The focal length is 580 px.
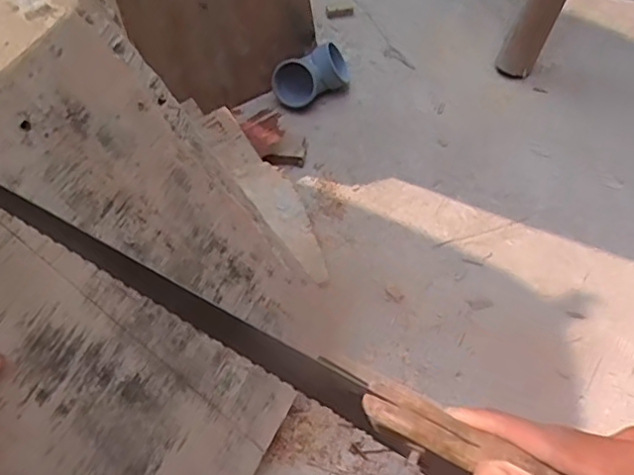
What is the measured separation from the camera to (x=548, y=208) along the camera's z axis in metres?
0.74

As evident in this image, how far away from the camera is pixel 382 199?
0.76 meters

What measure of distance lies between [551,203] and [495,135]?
0.430 feet

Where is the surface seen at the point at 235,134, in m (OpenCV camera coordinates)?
(-0.103, -0.131, 0.736)

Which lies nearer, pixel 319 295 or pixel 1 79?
pixel 1 79

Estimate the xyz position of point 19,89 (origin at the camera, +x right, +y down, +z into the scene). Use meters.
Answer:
(-0.170, -0.085, 0.333)

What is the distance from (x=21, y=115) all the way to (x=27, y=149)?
0.78 inches

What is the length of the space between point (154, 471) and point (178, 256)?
6.22 inches

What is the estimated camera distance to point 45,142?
34.8cm

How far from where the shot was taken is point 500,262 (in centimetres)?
69.9

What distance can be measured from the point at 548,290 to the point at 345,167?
30.3 centimetres

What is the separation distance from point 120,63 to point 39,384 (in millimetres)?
210

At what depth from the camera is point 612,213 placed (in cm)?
73.9

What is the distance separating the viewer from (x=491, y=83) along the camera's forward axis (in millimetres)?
897

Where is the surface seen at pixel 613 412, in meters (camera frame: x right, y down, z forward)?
(0.297, 0.175, 0.584)

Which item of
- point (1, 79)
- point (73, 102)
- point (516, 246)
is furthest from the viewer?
point (516, 246)

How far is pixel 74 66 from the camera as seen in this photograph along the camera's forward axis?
1.173 ft

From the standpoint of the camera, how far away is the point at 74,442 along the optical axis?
37.9cm

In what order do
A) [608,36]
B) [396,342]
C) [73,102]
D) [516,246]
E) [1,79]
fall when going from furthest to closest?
1. [608,36]
2. [516,246]
3. [396,342]
4. [73,102]
5. [1,79]

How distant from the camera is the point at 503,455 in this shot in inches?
9.82

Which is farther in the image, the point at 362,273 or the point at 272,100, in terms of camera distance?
the point at 272,100

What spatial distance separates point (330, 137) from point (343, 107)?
0.258 ft
